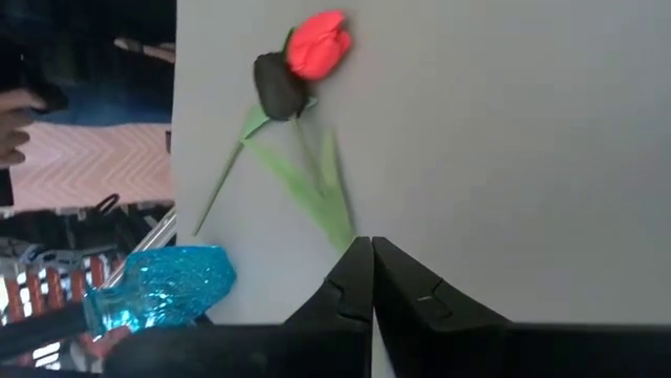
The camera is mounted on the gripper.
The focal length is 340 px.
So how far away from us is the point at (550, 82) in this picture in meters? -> 0.143
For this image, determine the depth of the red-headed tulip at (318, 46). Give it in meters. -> 0.209
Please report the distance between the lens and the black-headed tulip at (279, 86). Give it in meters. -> 0.224
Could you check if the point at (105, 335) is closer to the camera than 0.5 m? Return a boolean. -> True
